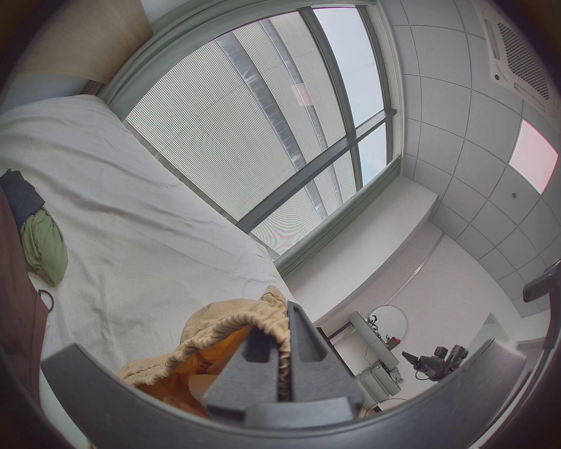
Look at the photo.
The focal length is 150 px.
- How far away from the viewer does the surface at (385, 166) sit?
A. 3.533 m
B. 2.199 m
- B
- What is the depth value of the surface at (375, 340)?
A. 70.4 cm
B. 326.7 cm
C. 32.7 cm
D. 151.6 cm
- D
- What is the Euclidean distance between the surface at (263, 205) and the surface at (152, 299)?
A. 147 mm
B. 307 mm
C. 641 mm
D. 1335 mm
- D
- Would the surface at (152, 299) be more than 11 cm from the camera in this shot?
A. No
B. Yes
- B
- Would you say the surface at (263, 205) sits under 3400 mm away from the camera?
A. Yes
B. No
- A
